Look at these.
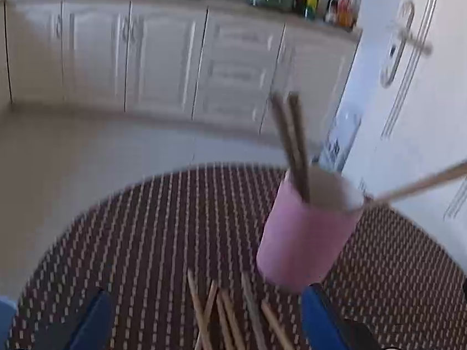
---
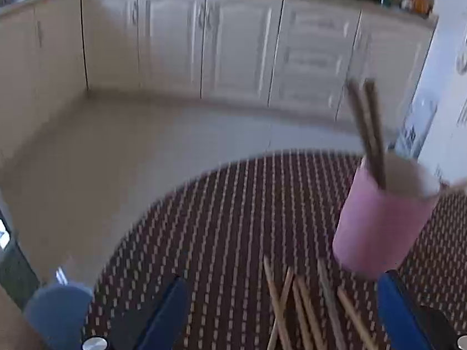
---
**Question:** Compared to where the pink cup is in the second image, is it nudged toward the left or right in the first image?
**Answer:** left

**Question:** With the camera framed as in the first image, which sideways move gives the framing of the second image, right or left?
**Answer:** left

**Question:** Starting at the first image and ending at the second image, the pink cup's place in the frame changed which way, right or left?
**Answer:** right

